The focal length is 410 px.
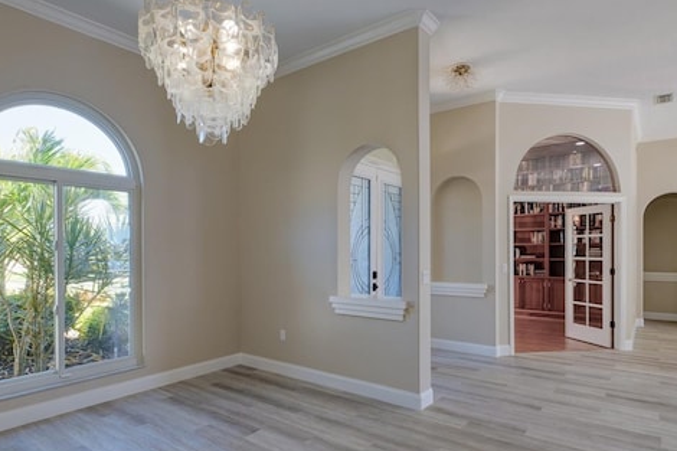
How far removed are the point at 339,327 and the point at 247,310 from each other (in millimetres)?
1426

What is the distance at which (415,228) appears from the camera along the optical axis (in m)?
3.69

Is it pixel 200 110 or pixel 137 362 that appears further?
pixel 137 362

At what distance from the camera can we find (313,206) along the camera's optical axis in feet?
14.5

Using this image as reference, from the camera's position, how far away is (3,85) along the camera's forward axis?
134 inches

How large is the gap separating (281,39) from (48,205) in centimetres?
265

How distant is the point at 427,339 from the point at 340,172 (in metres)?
1.85

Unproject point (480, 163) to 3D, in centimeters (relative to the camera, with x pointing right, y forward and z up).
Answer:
(195, 560, 83)

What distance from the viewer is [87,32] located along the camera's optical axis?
12.8ft

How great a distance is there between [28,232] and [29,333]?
87 centimetres

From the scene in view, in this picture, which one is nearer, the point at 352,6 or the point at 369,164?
the point at 352,6

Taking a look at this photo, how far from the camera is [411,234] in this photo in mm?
3720

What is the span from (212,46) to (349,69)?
1.96m

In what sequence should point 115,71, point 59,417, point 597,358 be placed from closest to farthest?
point 59,417, point 115,71, point 597,358

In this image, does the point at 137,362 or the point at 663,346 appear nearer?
the point at 137,362

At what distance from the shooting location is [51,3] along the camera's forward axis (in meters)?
3.59

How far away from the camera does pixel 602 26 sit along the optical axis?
151 inches

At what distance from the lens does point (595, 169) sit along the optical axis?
5876 millimetres

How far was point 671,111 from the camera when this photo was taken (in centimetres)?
601

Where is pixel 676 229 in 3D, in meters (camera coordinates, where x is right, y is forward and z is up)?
(6.81, 8.08, -0.10)

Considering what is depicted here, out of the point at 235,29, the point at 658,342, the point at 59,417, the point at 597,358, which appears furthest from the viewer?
the point at 658,342

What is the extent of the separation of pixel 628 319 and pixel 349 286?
4436mm

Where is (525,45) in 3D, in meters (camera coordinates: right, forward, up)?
(1.91, 4.24, 1.83)
